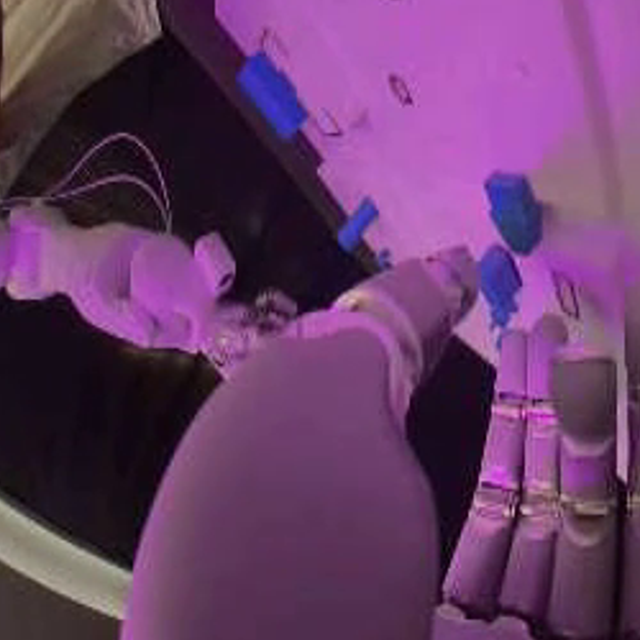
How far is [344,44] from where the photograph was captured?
0.157 m

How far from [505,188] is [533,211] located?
0.014 meters

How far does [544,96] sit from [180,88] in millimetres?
689

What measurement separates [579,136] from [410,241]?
0.635 feet

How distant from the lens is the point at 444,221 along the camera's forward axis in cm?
19.5

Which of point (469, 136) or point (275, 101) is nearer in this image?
point (469, 136)

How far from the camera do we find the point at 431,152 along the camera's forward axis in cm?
15.5

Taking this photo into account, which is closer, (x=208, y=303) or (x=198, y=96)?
(x=208, y=303)

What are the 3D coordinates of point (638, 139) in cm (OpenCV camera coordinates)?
(7.5, -4.3, 5.9)

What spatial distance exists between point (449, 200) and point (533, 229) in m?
0.069

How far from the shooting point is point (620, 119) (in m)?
0.061

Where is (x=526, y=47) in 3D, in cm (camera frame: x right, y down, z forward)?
(4.8, -6.2, 7.2)

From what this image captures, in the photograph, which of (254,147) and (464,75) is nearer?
(464,75)

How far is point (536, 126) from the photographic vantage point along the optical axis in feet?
0.284

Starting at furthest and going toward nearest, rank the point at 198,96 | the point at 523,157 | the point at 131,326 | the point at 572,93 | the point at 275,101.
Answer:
1. the point at 198,96
2. the point at 131,326
3. the point at 275,101
4. the point at 523,157
5. the point at 572,93

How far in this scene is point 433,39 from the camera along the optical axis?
0.102 m

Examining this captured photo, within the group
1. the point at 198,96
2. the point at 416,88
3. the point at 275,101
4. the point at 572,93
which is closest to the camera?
the point at 572,93

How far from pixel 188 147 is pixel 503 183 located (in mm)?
665

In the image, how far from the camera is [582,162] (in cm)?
7.8

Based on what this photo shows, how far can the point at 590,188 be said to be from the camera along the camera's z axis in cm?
8.1

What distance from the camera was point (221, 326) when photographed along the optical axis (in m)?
0.425

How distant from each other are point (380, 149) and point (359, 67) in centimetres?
5.5

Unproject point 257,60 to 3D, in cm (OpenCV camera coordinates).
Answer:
(-5.5, -15.6, 24.2)
